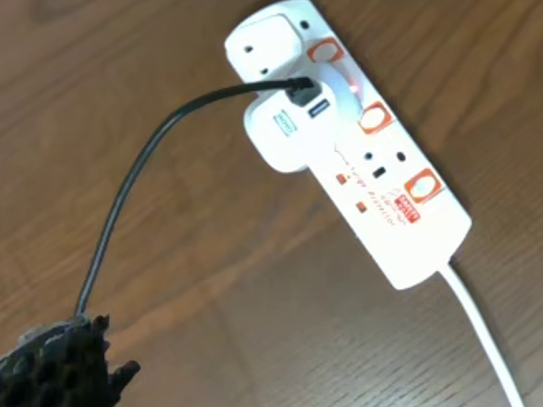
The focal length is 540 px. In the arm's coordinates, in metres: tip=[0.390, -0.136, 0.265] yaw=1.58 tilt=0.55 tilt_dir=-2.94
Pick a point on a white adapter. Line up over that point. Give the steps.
White adapter: pixel (326, 129)
Spot straight below the gripper: (399, 251)
Error right in the picture ≈ -0.042 m
Error up in the picture ≈ 0.073 m
Picture right, in the arm's axes = (cos(yaw), sin(yaw)) = (cos(1.58), sin(1.58)) = (-0.009, 1.000)
Picture up, in the arm's axes = (-sin(yaw), cos(yaw)) = (-1.000, -0.009)
Move = error right * picture right + error up * picture up = -0.042 * (-0.009, 1.000) + 0.073 * (-1.000, -0.009) = (-0.073, -0.043) m
New position = tip + move = (0.390, -0.136) + (-0.073, -0.043) = (0.317, -0.179) m
Length of the move = sqrt((-0.073)^2 + (-0.043)^2) = 0.085 m
Already lined up (within 0.02 m)? 0.085 >= 0.02, so no
